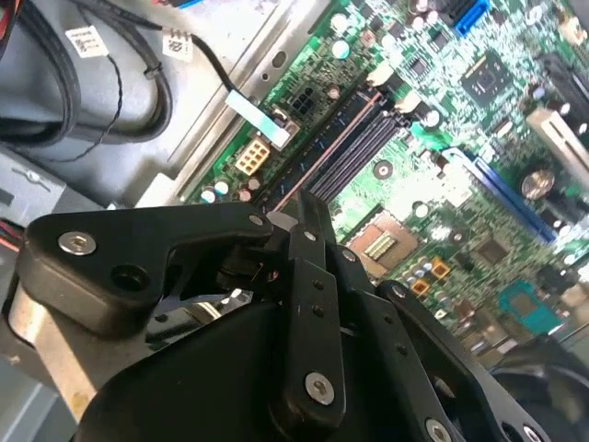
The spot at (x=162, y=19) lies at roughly 18.5 centimeters from the camera.
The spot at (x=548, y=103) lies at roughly 20.0 centimeters from the camera.
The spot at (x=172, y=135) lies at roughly 21.4 centimeters from the camera.
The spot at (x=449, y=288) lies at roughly 26.5 centimeters from the camera.
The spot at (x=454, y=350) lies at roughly 9.8 centimeters from the camera.
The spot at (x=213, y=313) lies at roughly 25.5 centimeters from the camera.
